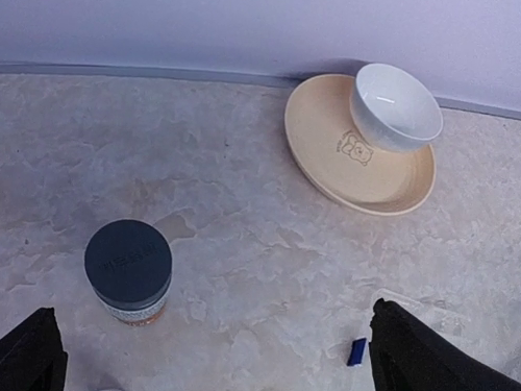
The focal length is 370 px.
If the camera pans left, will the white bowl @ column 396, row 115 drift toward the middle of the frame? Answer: no
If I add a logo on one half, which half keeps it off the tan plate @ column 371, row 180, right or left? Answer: left
